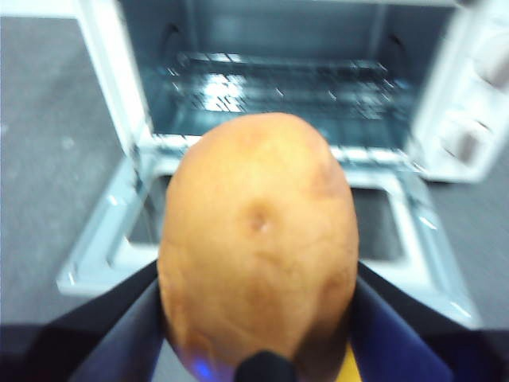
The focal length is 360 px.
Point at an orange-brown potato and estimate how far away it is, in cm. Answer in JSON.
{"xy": [257, 264], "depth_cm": 8.1}
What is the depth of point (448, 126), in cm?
32.1
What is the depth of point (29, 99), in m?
0.496
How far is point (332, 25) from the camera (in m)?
0.474
